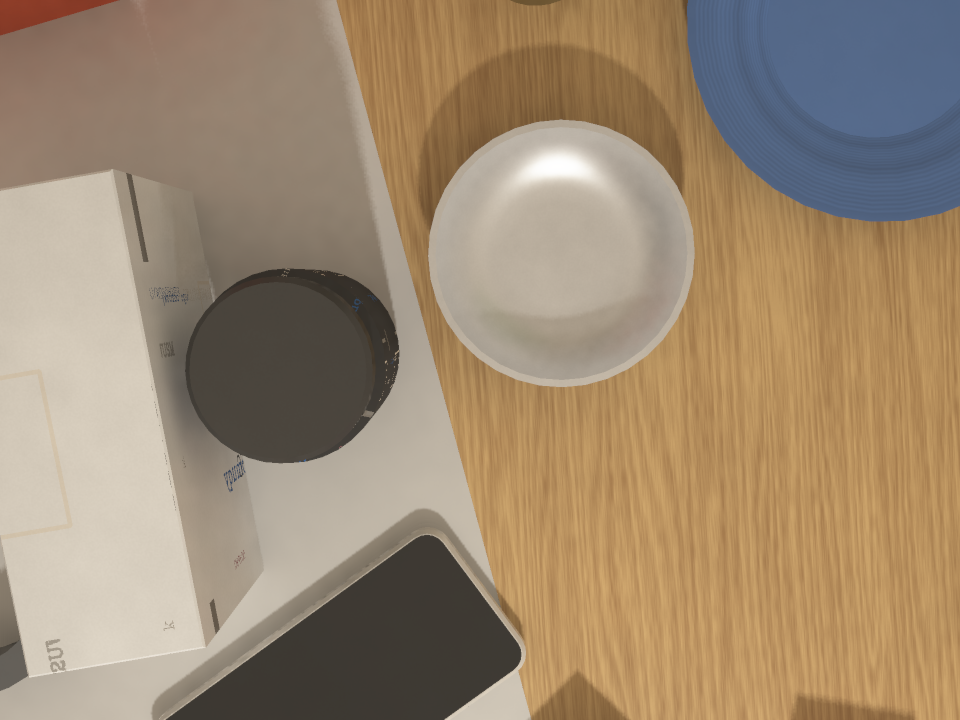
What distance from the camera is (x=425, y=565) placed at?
490 millimetres

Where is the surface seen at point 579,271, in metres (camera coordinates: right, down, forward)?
(0.042, -0.038, 0.485)

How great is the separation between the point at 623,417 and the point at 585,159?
11.2 centimetres

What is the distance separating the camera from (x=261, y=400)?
15.64 inches

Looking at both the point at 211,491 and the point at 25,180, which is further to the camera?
the point at 25,180

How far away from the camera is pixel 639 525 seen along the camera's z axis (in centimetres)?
49.7

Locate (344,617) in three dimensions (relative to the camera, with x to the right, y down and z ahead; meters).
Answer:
(-0.058, 0.111, 0.492)

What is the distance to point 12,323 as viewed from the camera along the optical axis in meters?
0.385

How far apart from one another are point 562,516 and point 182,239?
0.198 meters

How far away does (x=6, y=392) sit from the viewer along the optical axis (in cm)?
38.7

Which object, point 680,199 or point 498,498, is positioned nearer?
point 680,199

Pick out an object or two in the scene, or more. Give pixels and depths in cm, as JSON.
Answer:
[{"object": "box", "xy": [111, 429], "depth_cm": 38.8}]

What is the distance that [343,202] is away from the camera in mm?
487

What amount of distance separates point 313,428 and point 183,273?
0.319ft

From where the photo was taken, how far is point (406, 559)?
0.490m

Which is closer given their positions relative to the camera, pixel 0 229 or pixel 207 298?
pixel 0 229

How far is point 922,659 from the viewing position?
501 mm

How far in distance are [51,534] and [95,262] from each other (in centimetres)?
9.4
